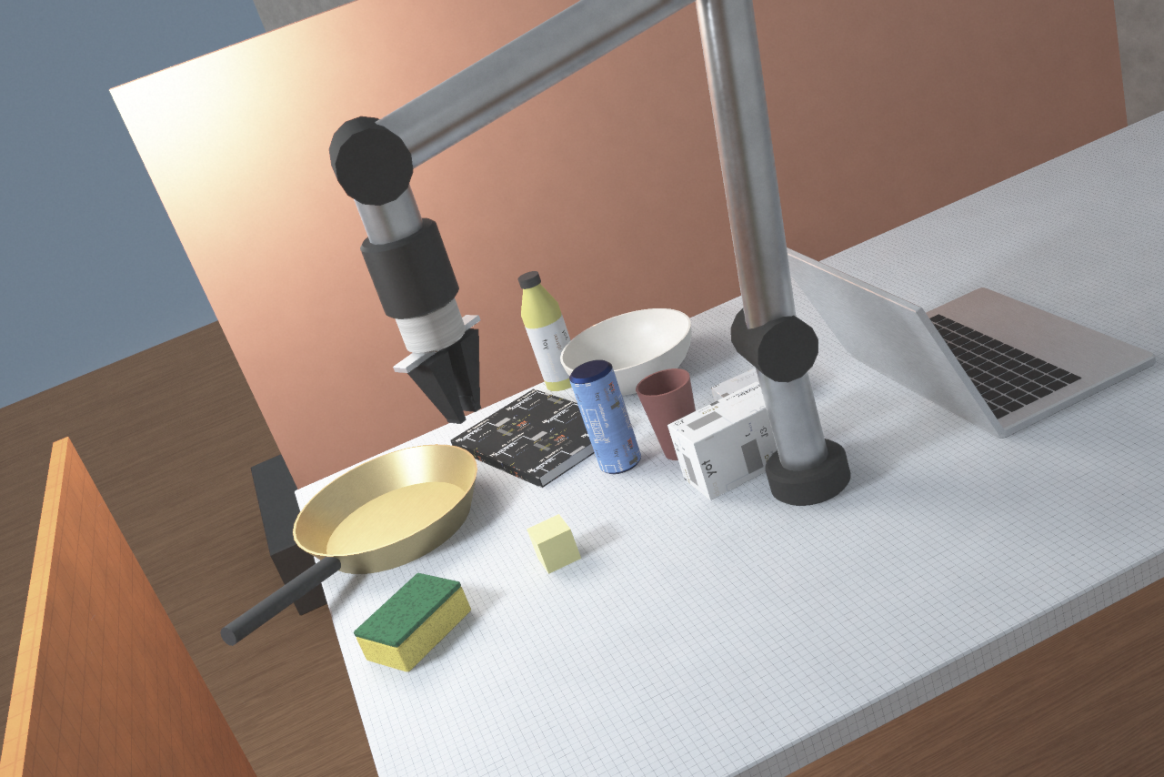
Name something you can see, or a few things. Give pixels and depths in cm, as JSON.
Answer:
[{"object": "can", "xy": [605, 417], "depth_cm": 143.4}, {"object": "pan", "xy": [374, 520], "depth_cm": 154.6}]

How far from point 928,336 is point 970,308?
36.0 centimetres

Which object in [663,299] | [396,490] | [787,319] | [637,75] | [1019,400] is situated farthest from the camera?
[663,299]

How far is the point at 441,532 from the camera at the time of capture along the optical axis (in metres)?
1.435

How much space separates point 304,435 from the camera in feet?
6.458

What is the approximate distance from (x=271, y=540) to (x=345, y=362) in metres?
1.386

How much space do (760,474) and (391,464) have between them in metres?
0.510

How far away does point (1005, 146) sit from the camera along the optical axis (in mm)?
2233

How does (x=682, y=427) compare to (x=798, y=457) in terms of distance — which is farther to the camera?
(x=682, y=427)

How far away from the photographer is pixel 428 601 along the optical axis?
1274 millimetres

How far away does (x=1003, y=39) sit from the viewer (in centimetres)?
215.9

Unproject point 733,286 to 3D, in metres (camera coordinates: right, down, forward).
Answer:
(0.266, -0.180, 2.140)

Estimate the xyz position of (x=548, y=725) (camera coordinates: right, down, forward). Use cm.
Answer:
(-3.0, 30.6, 110.6)

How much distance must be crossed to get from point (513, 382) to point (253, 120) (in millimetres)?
596

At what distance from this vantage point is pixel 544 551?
131.4cm

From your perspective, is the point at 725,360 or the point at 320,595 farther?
the point at 320,595

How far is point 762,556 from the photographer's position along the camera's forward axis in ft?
4.055

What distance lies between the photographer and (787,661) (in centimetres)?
108.5
